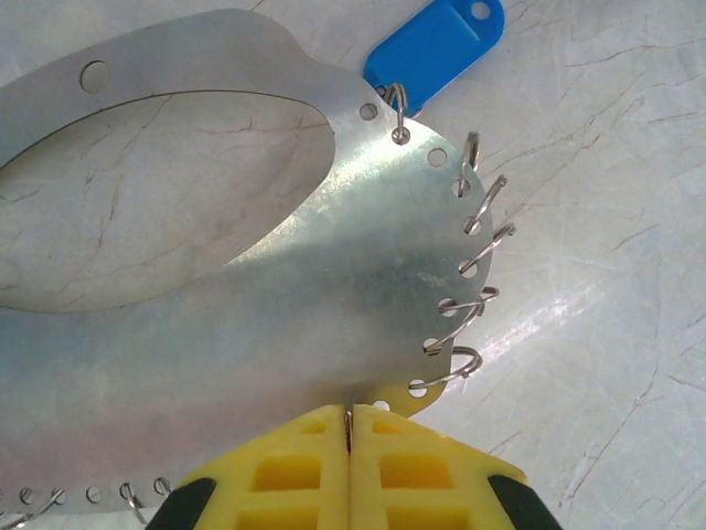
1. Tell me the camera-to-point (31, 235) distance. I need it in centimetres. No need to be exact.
13
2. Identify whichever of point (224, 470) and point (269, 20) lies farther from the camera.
point (269, 20)
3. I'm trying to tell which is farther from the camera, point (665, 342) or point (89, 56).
point (665, 342)
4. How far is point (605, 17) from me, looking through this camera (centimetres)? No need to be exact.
14
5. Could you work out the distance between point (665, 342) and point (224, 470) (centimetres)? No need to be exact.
15
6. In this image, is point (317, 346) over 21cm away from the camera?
No
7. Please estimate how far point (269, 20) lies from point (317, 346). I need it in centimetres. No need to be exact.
9
